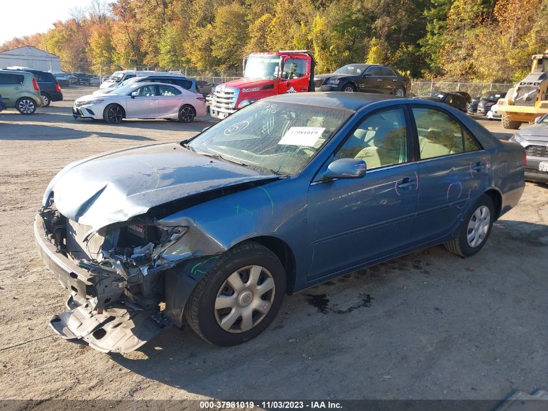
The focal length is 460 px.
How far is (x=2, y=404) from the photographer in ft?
8.66

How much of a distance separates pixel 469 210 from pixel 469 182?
1.02 feet

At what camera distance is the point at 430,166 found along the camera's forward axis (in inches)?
171

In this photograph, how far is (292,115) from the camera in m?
4.18

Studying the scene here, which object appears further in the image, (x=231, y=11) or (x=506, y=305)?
(x=231, y=11)

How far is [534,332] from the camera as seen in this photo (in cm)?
366

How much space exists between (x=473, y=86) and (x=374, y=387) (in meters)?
33.8

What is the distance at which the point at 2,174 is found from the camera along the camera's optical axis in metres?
7.99

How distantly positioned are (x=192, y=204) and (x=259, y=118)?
66.6 inches

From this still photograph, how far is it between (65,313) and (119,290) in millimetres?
770

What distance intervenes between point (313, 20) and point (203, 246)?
1689 inches

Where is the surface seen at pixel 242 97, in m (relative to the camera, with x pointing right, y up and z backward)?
(-1.08, 3.67, -15.47)

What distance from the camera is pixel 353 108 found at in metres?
4.00

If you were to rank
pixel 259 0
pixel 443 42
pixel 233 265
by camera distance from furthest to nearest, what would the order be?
pixel 259 0 > pixel 443 42 > pixel 233 265

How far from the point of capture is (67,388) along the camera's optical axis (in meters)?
2.80

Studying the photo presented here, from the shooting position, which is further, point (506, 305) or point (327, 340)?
point (506, 305)

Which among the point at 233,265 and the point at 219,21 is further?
the point at 219,21

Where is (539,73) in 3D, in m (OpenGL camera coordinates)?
(9.96, 4.93, -17.11)

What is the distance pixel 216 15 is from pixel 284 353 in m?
63.8

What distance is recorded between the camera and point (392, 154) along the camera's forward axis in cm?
412

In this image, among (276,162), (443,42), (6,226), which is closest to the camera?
(276,162)

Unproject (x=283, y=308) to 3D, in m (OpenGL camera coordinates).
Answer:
(0.08, -0.87, -3.86)

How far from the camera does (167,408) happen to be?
2676 mm
